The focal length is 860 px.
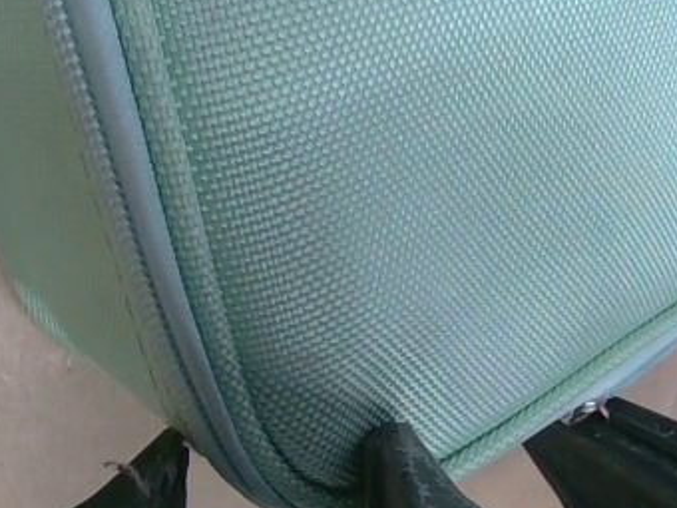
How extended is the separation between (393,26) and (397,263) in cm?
3.7

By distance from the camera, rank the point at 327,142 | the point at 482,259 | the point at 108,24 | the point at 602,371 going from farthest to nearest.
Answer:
the point at 602,371 → the point at 482,259 → the point at 327,142 → the point at 108,24

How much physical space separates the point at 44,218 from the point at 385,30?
0.208 ft

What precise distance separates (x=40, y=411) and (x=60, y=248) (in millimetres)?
75

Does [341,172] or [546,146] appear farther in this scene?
[546,146]

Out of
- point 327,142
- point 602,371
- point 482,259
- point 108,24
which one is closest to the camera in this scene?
point 108,24

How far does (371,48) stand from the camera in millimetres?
129

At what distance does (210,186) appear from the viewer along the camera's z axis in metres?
0.117

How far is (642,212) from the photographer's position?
17.9cm

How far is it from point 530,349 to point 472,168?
1.62 inches

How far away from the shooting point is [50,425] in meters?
0.204

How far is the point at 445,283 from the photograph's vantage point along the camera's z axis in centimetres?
14.7

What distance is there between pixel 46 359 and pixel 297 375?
0.303 ft

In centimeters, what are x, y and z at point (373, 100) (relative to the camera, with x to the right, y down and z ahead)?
(0.5, -2.3, 13.0)

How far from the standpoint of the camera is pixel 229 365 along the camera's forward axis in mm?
124

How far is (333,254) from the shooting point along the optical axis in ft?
0.430

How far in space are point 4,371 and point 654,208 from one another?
0.148m

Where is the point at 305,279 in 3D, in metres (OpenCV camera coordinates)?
(-0.005, 0.004, 0.129)

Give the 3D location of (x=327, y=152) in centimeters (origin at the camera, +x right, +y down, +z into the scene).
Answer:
(-0.2, -1.5, 12.7)

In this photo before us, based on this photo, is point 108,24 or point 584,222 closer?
point 108,24

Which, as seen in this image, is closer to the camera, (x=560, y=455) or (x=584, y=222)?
(x=584, y=222)

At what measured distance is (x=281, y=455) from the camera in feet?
0.441

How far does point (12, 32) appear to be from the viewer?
0.119m
